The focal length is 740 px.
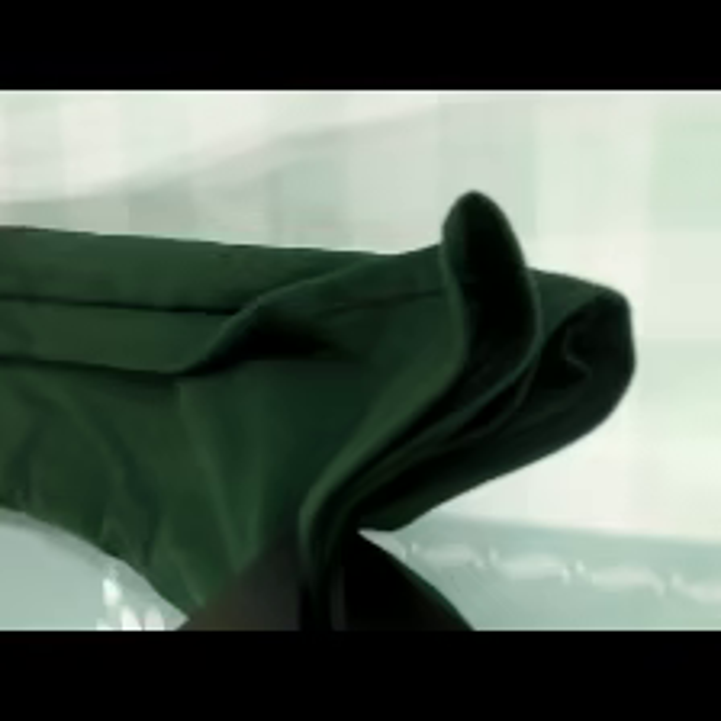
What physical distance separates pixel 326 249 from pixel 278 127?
0.056 meters

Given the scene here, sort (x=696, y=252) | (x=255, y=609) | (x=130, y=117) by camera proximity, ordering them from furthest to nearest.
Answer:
(x=130, y=117) → (x=696, y=252) → (x=255, y=609)

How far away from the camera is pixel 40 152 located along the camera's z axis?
37.7 centimetres

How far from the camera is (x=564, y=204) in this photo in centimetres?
27.0

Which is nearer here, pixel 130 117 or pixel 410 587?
pixel 410 587

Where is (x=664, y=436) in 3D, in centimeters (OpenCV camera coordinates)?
(13.0, 1.3, 27.3)

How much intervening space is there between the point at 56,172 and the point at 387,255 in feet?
0.625

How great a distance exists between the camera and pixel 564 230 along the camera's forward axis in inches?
10.70

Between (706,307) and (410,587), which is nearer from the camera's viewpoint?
(410,587)

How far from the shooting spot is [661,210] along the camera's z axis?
25.6cm

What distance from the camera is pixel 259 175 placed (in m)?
0.325

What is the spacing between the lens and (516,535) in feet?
1.003

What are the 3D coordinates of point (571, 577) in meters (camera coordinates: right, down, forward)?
(0.105, 0.072, 0.299)

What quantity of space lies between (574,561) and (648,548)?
28 mm

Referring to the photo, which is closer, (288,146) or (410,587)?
(410,587)

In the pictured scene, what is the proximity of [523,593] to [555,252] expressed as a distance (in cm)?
14.0

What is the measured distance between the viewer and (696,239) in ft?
0.830

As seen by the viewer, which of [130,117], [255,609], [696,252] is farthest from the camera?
[130,117]

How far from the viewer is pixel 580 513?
11.52 inches

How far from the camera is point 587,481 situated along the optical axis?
0.948 ft

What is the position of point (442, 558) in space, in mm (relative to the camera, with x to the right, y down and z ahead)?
(57, 69, 322)

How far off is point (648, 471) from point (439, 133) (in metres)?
0.151
